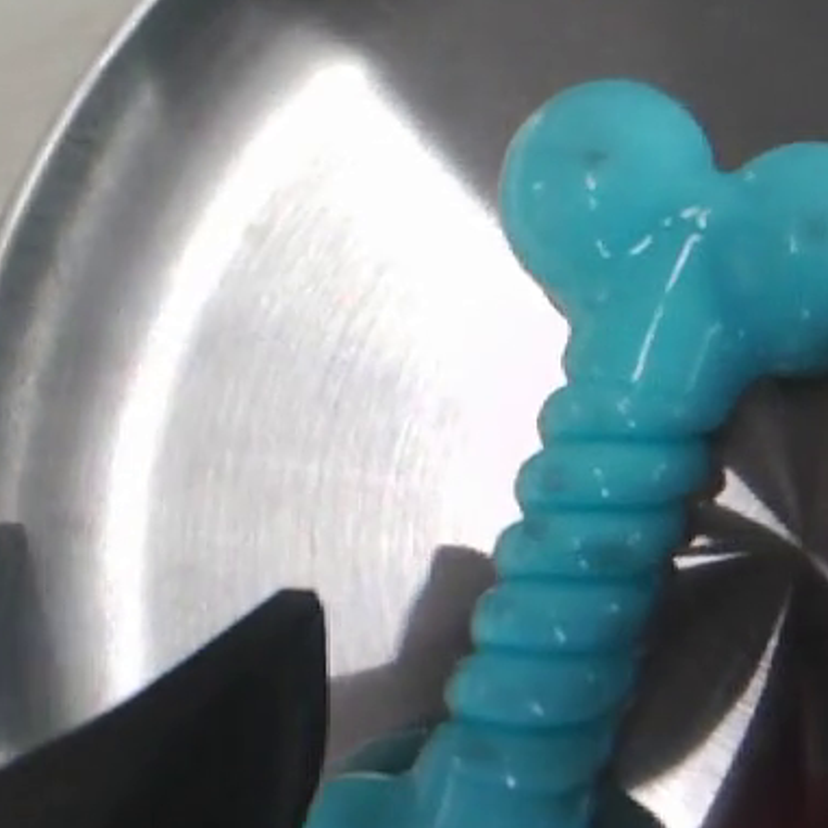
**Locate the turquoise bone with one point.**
(x=622, y=481)

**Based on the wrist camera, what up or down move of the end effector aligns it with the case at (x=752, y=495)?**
No case in view, so I can't say.

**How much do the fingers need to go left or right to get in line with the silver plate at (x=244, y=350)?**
5.2 centimetres left.

